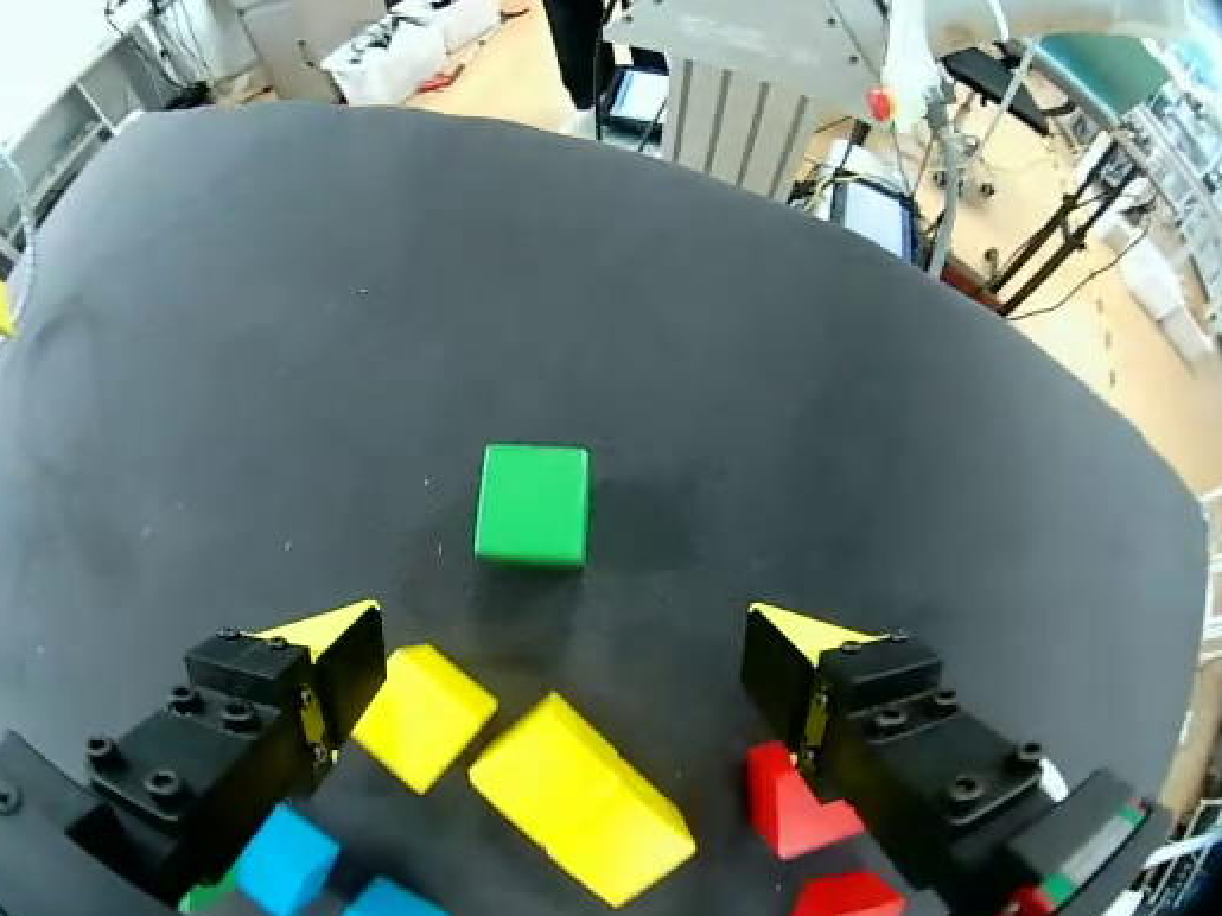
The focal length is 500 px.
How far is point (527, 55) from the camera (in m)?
1.542
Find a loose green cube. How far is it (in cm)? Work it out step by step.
Position in the image: (537, 504)
Edge pixels: (529, 566), (537, 445)
Apparent size = √((537 - 529)² + (566 - 445)²) = 121 px
Actual size ≈ 3.4 cm
Depth = focal length × actual size / apparent size = 500 × 3.4 / 121 = 14.0 cm
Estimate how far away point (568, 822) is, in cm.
10.4
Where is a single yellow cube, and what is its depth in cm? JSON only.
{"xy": [423, 713], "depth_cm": 11.7}
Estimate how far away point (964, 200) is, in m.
1.179
